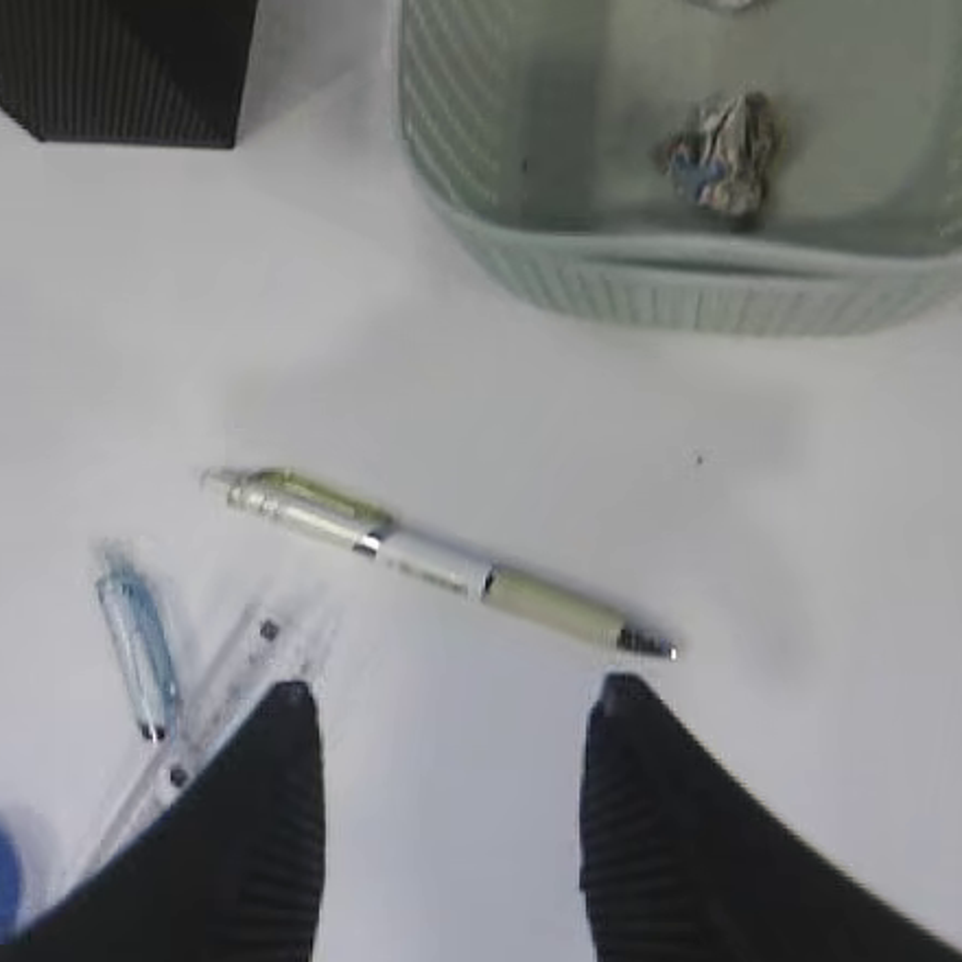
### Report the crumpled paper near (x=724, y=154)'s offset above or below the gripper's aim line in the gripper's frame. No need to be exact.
Move 0.03 m up.

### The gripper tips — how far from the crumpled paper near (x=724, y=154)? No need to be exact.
Distance is 0.24 m.

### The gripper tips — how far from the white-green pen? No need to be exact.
Distance is 0.18 m.

